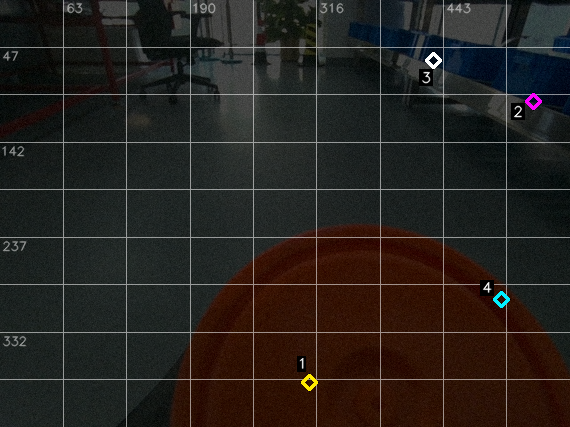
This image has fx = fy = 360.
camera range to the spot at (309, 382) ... 8.3 centimeters
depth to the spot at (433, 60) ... 203.7 centimeters
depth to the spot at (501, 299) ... 7.8 centimeters
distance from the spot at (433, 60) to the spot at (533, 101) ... 91.2 centimeters
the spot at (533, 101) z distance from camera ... 127.4 centimeters
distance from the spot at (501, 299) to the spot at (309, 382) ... 4.8 centimeters
